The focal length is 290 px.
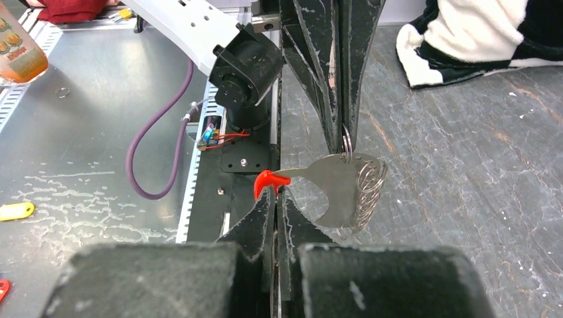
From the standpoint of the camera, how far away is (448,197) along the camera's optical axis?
382 mm

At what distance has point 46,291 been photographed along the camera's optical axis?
34.5 cm

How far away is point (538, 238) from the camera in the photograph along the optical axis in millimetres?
350

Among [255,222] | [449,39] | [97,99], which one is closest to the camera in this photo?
[255,222]

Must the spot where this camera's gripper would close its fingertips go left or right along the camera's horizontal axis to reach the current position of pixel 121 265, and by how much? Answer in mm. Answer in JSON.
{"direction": "left", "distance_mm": 16}

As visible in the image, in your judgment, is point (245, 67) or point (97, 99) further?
point (97, 99)

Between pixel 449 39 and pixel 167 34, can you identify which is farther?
pixel 449 39

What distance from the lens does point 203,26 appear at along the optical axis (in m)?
0.33

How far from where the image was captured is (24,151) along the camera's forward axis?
1.486ft

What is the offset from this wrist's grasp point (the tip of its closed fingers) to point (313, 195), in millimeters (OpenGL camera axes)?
(48, -32, -244)

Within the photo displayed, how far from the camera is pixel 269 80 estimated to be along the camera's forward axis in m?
0.35

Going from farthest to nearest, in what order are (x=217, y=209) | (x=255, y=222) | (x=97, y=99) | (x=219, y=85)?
(x=97, y=99) → (x=217, y=209) → (x=219, y=85) → (x=255, y=222)

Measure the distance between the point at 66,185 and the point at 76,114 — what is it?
14.0 cm

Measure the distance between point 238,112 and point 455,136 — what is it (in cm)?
32.7

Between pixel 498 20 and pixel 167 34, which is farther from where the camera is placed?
pixel 498 20

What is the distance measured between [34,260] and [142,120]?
23.8cm

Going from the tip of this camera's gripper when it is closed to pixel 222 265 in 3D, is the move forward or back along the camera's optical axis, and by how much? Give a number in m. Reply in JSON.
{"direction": "back", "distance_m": 0.118}

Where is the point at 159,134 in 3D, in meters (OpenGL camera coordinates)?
(-0.193, 0.041, -0.459)

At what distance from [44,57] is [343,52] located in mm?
629

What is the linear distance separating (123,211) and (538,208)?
21.74 inches

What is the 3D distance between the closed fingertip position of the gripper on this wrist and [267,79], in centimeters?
23.2

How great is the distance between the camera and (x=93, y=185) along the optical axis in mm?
416

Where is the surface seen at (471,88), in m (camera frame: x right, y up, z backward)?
(0.321, 0.120, -0.476)

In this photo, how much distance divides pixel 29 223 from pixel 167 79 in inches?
11.93

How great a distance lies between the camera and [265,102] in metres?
0.42

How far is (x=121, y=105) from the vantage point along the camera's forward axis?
49.4 cm

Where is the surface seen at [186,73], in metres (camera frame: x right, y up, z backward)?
(-0.172, 0.159, -0.526)
